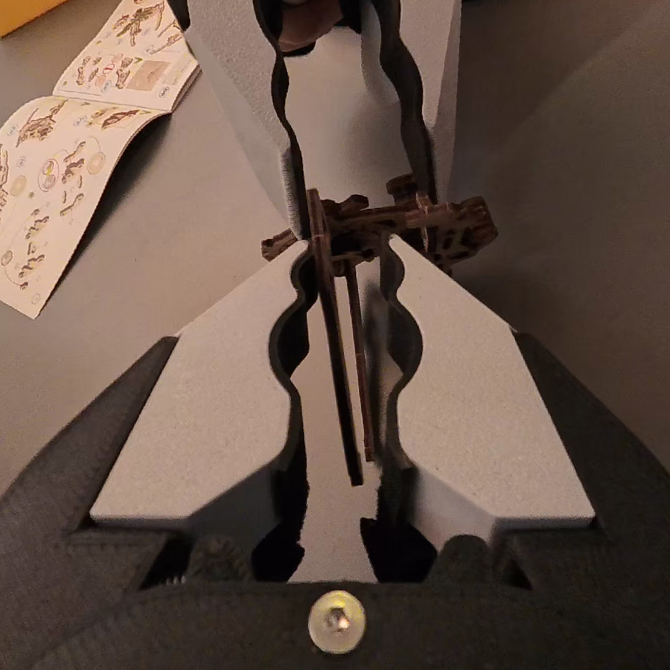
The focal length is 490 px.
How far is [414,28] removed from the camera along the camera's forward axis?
12.8cm

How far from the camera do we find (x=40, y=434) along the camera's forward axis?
249 mm

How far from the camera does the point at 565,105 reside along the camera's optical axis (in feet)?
0.644

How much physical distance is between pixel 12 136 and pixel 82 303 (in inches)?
6.67

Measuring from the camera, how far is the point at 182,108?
302 millimetres

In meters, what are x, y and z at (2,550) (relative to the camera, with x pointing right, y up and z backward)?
(-0.041, -0.026, -0.066)

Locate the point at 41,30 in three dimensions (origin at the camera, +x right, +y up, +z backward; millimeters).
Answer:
(-267, 282, -425)

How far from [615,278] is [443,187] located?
0.076 metres

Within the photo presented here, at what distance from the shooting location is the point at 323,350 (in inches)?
8.03

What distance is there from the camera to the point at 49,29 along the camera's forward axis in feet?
1.378

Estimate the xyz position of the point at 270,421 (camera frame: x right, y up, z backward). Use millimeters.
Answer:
(-10, -13, -80)

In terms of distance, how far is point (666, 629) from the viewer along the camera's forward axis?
56 mm

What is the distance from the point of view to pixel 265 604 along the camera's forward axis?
0.056 meters

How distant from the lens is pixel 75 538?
6.7 cm
